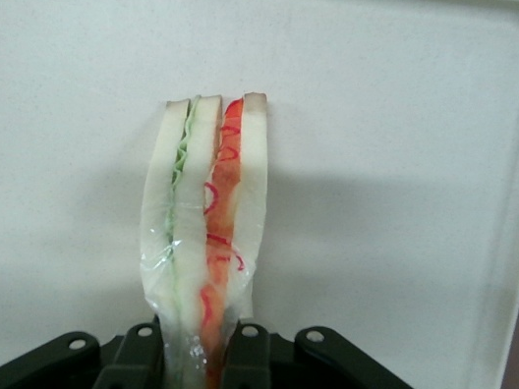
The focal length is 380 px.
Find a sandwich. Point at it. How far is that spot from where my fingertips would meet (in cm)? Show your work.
Where the fingertips would meet: pixel (200, 302), depth ≈ 16.3 cm
Sandwich: pixel (203, 223), depth ≈ 13.3 cm
Ahead = object depth - fingertip depth = 13.3 - 16.3 = -3.0 cm
Right of the fingertips ≈ 0.3 cm
Down from the fingertips ≈ -3.7 cm
Distance = √(ahead² + right² + down²) = √((-3.0)² + 0.3² + (-3.7)²) = 4.8 cm
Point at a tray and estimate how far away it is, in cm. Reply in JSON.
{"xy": [29, 117], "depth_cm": 18.1}
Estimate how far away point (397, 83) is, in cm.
18.8
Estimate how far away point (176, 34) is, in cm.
17.8
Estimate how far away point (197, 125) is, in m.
0.164
